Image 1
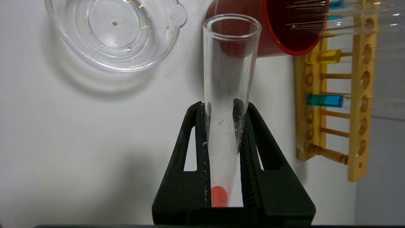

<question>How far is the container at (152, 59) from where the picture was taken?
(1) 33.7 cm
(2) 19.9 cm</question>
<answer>2</answer>
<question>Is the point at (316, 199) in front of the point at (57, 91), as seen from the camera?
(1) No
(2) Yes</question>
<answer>1</answer>
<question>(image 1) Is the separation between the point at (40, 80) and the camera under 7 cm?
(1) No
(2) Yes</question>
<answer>1</answer>
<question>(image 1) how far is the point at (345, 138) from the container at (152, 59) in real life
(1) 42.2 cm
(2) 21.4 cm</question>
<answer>1</answer>
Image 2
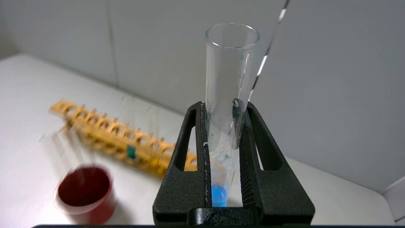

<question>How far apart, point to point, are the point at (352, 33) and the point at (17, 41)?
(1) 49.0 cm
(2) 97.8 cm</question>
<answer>2</answer>
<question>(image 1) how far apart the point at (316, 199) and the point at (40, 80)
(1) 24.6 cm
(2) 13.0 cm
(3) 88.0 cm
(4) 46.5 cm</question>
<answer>4</answer>
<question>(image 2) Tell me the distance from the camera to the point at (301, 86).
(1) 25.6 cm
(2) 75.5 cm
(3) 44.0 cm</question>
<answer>3</answer>
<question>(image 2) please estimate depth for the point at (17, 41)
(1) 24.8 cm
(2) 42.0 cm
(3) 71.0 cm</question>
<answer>3</answer>
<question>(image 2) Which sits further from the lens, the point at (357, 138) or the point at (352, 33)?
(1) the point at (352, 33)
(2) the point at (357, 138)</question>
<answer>2</answer>
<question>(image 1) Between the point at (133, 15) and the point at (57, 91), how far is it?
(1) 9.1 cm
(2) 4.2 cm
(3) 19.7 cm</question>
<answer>1</answer>
